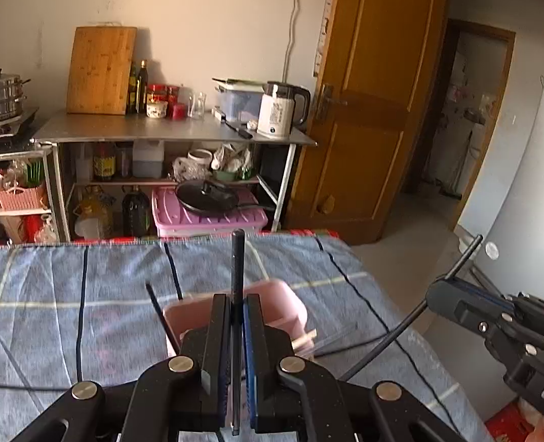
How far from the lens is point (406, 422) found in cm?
5.9

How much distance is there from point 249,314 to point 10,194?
4.381 ft

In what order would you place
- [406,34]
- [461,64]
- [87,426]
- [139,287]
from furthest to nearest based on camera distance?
[461,64], [406,34], [139,287], [87,426]

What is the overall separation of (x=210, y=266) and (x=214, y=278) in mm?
31

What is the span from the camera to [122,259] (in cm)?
52.5

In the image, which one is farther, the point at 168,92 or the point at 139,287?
the point at 168,92

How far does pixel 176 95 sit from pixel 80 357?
1397mm

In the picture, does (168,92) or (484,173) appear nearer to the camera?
(168,92)

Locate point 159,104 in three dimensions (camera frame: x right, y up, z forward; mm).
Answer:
(-514, 549, 1317)

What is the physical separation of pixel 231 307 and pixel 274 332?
0.026 m

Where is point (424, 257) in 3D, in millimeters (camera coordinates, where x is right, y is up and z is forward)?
(1185, -280, 2192)

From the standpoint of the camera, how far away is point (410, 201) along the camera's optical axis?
3.099 m

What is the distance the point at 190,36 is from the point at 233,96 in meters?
0.413

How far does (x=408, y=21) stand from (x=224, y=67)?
105.0 cm

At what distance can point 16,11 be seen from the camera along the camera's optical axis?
85.0 centimetres

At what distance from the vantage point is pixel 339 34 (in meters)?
1.247

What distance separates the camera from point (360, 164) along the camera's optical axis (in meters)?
1.727

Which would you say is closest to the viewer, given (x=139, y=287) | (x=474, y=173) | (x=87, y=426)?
(x=87, y=426)

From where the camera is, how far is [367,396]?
7.3 cm

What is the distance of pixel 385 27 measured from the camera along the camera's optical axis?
129.4cm

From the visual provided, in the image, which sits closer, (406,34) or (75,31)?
(75,31)

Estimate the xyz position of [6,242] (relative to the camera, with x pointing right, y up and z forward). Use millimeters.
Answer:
(-1358, -110, 1170)

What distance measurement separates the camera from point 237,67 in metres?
1.511
